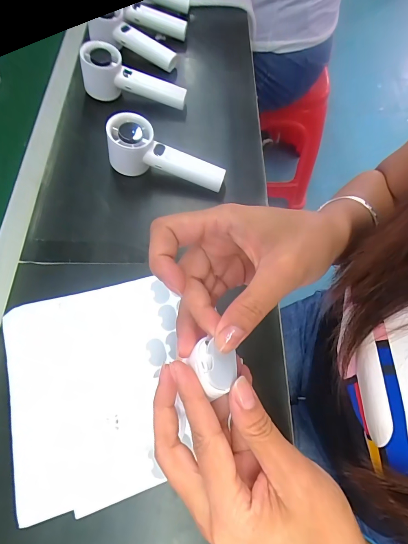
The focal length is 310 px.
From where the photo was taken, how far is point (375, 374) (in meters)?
0.207

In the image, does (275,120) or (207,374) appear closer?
(207,374)

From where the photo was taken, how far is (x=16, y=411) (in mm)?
298

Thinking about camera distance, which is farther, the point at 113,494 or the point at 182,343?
the point at 113,494

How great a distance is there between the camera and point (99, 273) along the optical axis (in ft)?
1.173

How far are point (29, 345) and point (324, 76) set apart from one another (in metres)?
1.038

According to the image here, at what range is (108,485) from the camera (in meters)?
0.276

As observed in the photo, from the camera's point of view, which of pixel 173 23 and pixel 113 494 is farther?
pixel 173 23

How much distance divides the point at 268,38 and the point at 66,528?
37.11 inches

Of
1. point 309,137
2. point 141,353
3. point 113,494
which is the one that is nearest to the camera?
point 113,494

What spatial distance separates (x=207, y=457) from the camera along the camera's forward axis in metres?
0.153

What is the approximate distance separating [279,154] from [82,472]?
1497 millimetres

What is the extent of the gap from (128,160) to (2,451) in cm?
34.2

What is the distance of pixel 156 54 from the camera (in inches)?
19.59

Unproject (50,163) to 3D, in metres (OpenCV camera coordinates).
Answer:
(-0.208, -0.148, 0.414)

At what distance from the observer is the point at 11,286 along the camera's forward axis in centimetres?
34.0

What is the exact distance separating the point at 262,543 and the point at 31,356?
278 mm

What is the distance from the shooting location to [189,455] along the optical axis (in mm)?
171

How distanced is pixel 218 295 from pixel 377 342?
113mm

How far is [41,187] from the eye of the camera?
410 millimetres

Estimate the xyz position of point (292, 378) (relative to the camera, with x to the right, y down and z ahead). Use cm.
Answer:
(13.2, 15.8, 45.4)

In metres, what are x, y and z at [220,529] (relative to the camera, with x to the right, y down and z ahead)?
(0.008, 0.118, 0.140)

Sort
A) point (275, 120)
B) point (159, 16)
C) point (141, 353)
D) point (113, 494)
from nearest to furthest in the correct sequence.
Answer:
point (113, 494) < point (141, 353) < point (159, 16) < point (275, 120)
